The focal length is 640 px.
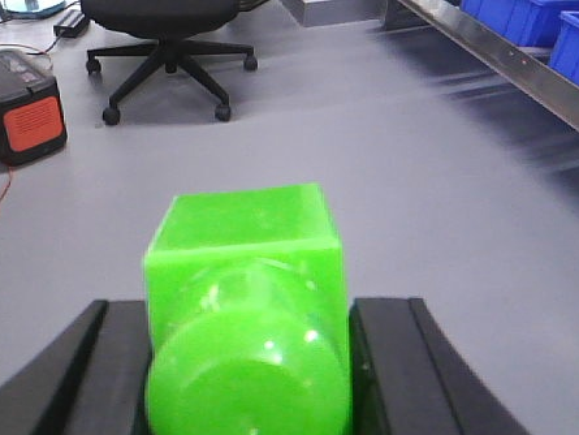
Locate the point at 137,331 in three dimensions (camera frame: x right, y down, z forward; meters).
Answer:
(-0.025, 0.018, 0.104)

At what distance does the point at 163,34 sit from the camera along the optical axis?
191.1cm

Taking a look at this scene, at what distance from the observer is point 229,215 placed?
0.374ft

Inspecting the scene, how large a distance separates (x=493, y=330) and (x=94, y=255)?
3.245ft

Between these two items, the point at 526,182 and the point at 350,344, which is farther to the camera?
the point at 526,182

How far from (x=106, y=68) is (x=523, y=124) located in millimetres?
1532

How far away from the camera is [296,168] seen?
1979 mm

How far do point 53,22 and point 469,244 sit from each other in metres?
1.990

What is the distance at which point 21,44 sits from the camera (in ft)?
8.259

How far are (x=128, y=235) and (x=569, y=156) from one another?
4.569ft

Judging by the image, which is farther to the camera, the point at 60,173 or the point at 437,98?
the point at 437,98

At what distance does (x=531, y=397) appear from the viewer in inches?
55.86

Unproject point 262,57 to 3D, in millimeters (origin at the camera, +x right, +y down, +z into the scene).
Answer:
(-110, -639, 2520)

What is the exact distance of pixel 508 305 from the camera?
1.607 meters

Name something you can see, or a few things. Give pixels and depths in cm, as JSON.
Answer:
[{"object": "metal shelf", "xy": [522, 77], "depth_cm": 185.7}, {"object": "block", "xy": [242, 253], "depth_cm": 10.0}, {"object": "grey floor", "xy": [431, 201], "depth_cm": 189.0}]

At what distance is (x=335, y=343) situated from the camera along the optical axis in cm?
9.3

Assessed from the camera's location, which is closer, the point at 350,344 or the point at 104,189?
the point at 350,344

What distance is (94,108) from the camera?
218.5 centimetres
